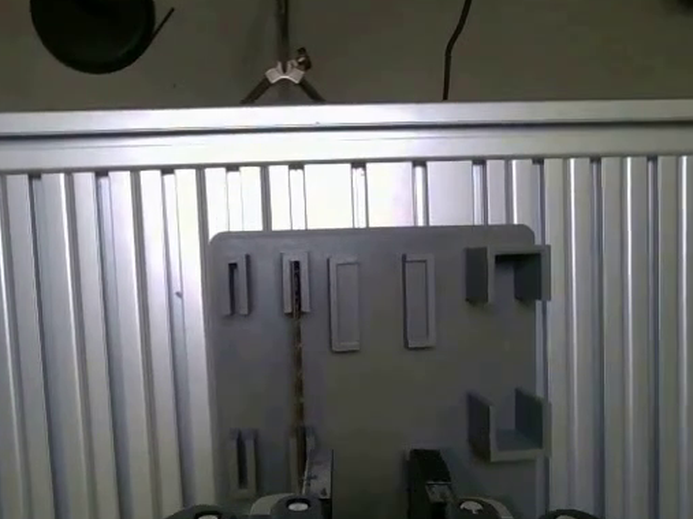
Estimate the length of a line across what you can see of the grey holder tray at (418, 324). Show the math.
Actual span ≈ 20.7 cm
Edge pixels: (214, 399), (535, 389)
Span in the image = √((535 - 214)² + (399 - 389)²) = 321 px
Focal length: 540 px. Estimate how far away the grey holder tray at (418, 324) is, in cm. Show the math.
Depth = focal length × actual span / span in the image = 540 × 20.7 / 321 = 34.8 cm
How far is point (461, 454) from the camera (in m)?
0.351
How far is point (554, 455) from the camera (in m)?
0.364
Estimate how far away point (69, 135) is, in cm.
32.5
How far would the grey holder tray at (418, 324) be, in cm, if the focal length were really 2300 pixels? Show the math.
Depth = focal length × actual span / span in the image = 2300 × 20.7 / 321 = 148.3 cm
